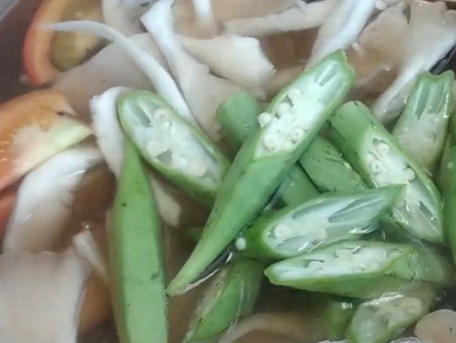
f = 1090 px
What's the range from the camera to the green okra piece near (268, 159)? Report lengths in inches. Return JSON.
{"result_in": 12.6}
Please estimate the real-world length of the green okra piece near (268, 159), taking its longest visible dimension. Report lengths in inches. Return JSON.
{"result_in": 3.4}
